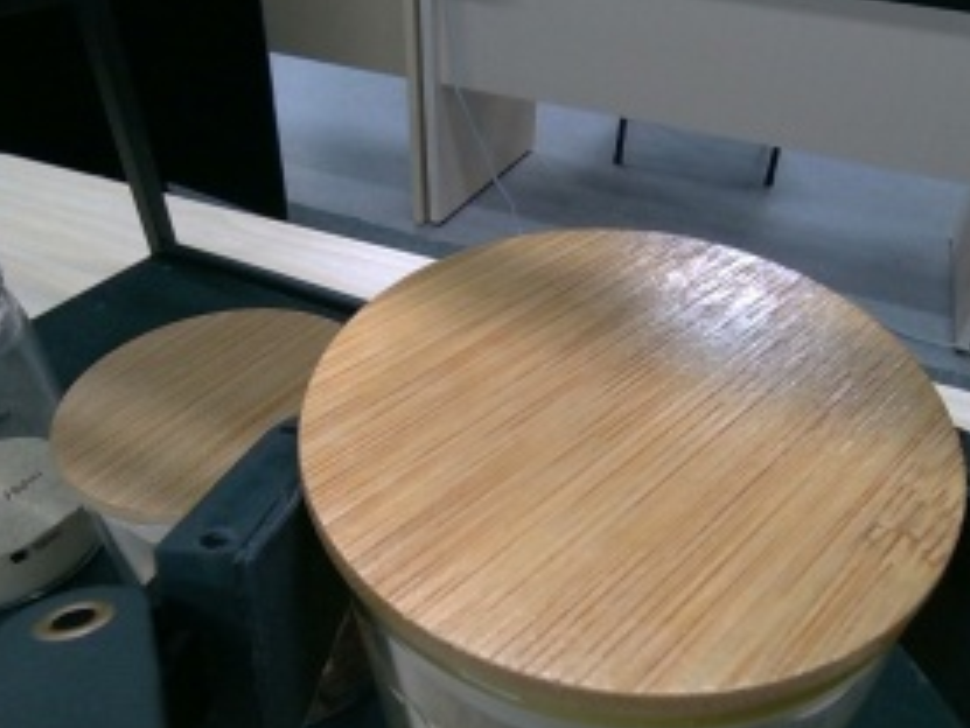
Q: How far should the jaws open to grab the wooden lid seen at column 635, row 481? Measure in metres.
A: 0.055 metres.
